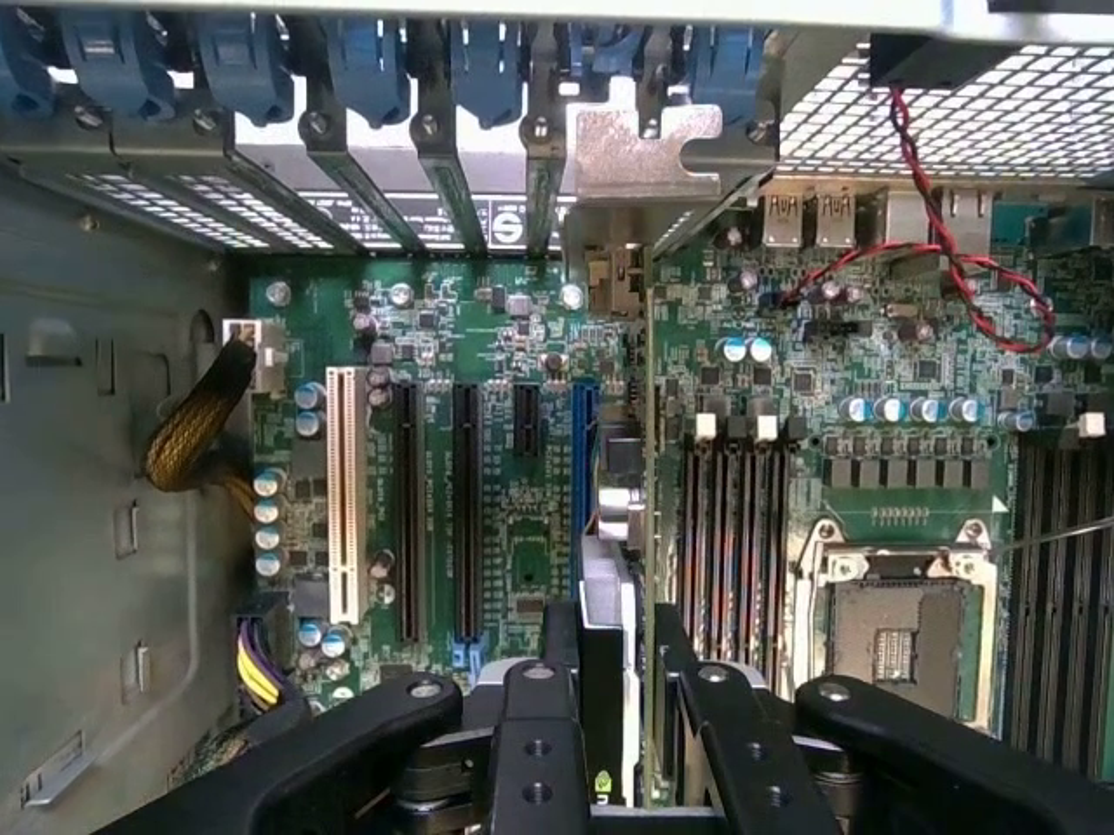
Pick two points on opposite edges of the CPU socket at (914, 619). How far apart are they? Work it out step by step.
True size ~ 7.6 cm
Edges: (794, 610), (994, 625)
Size in the image = sqrt((994 - 794)**2 + (625 - 610)**2) = 201 px
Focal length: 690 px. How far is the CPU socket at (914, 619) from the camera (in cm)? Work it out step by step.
Distance = focal length * true size / size in the image = 690 * 7.6 / 201 = 26.1 cm
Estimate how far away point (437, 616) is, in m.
0.242
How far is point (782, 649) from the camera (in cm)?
24.7
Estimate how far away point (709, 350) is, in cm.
24.0
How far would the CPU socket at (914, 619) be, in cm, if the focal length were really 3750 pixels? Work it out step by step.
Distance = focal length * true size / size in the image = 3750 * 7.6 / 201 = 141.8 cm
